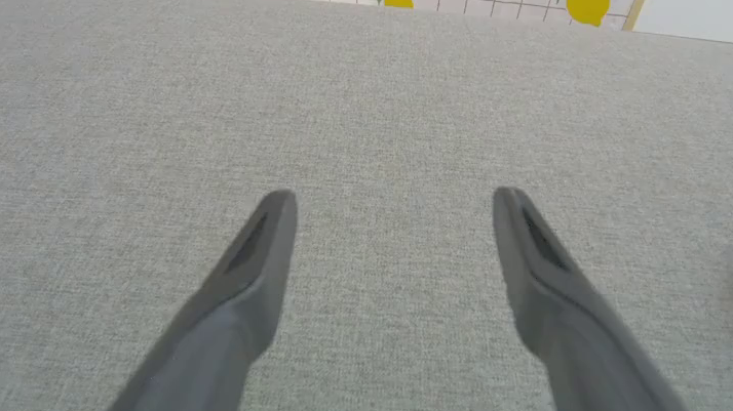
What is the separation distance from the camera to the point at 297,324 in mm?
183

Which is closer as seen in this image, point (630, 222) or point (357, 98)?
point (630, 222)

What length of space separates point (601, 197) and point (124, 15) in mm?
337

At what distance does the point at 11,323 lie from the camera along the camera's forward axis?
17.9cm

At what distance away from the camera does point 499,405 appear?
167mm

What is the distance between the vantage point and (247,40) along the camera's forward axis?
0.327 metres

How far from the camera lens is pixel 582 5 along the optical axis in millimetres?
866

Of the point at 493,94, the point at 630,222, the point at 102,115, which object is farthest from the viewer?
the point at 493,94

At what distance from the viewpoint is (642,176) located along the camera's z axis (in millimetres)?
245

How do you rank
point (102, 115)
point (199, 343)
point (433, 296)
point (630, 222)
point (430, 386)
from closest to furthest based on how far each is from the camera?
point (199, 343)
point (430, 386)
point (433, 296)
point (630, 222)
point (102, 115)

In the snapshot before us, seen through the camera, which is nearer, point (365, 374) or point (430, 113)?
point (365, 374)

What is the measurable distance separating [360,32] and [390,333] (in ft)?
0.787

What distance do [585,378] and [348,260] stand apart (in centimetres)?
13.8

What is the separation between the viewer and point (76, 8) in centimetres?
36.1

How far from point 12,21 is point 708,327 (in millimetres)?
451

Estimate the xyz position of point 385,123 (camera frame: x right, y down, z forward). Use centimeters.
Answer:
(1.0, -4.4, 26.3)

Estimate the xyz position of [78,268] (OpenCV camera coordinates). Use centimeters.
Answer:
(-11.1, 2.4, 19.5)

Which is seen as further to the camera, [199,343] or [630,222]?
[630,222]

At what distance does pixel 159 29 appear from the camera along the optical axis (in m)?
0.335

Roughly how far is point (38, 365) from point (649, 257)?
0.766 feet

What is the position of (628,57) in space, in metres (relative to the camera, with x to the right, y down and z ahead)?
(0.190, -0.108, 0.351)

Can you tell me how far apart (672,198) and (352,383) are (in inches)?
6.89

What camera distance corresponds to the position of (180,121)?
258 millimetres
